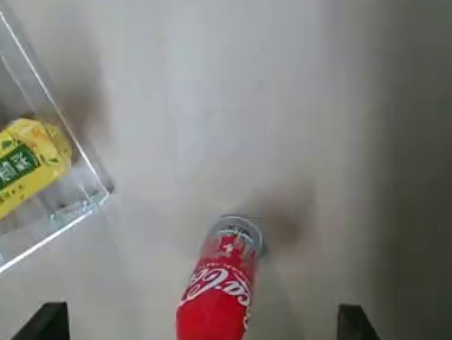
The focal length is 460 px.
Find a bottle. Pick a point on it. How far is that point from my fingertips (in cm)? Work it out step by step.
Where the fingertips would meet: at (206, 312), depth ≈ 15.6 cm
Bottle: at (213, 307), depth ≈ 31.5 cm
Forward = object depth - fingertip depth = 31.5 - 15.6 = 15.9 cm
Right of the fingertips ≈ -0.3 cm
Down from the fingertips ≈ 4.8 cm
Distance = √(forward² + right² + down²) = √(15.9² + (-0.3)² + 4.8²) = 16.6 cm
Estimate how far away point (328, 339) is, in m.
0.456
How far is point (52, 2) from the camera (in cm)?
37.6
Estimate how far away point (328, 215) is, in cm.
40.4
